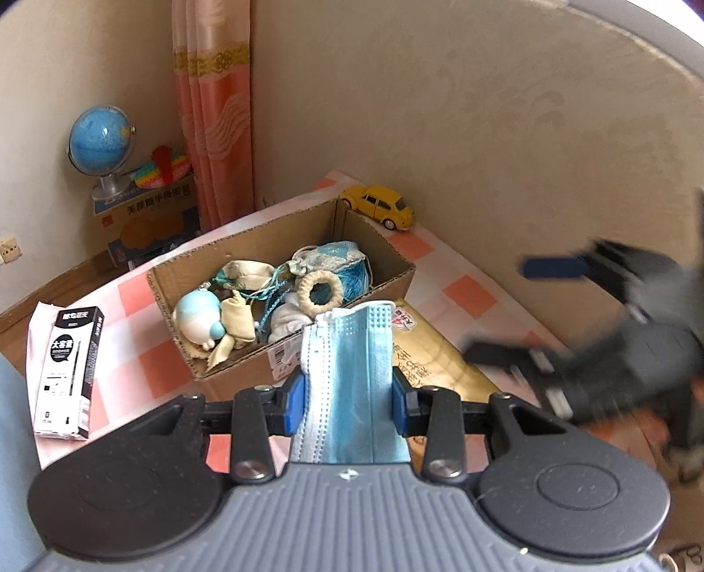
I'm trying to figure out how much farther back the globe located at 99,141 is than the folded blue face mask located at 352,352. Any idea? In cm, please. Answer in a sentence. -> The globe located at 99,141 is 47.4 centimeters farther back.
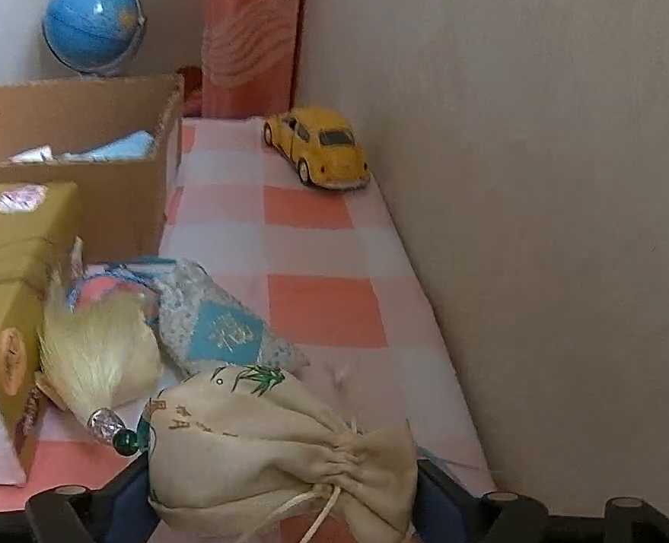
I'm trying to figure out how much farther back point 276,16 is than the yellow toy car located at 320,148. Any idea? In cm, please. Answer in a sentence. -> Point 276,16 is 42.5 centimeters farther back.
